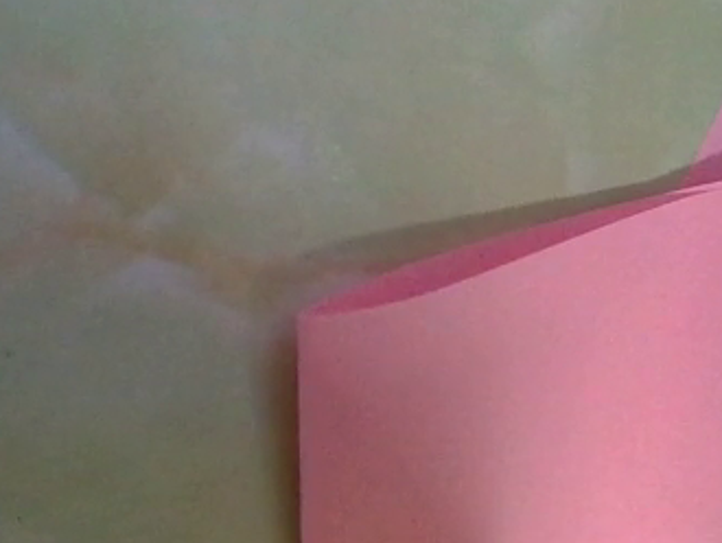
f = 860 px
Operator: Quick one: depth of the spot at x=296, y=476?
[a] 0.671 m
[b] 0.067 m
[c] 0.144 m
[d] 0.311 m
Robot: b
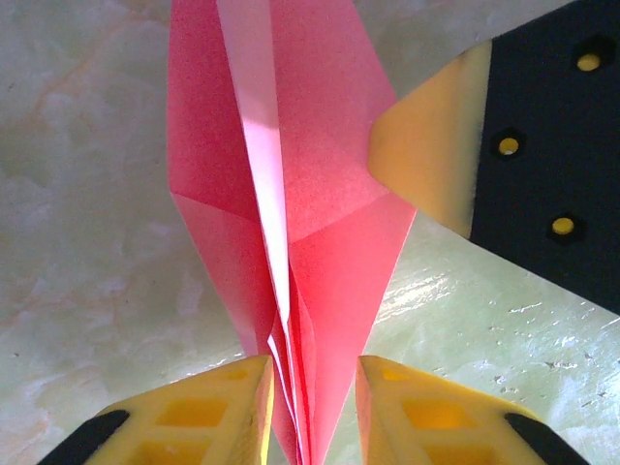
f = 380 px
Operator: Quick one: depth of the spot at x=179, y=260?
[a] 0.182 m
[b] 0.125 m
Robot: b
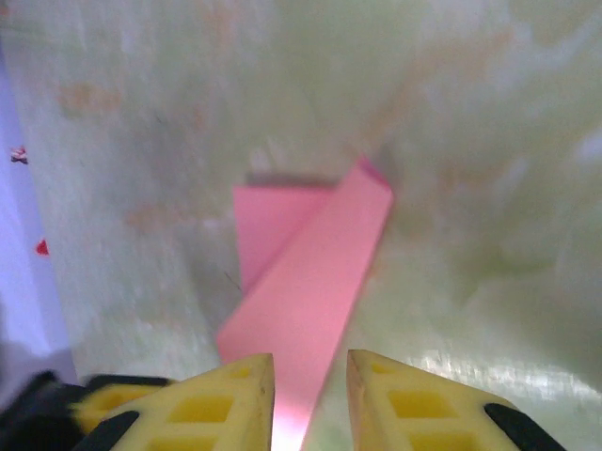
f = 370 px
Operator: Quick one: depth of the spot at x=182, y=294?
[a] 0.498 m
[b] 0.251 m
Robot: b
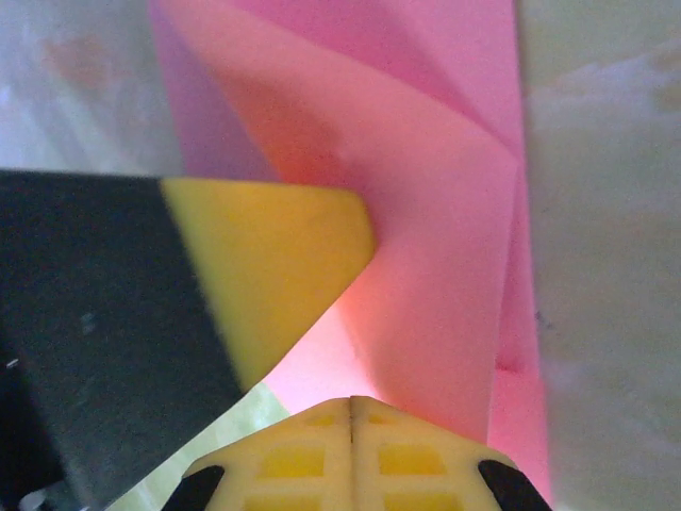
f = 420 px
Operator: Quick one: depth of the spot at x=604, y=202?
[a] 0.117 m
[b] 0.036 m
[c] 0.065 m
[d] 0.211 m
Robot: c
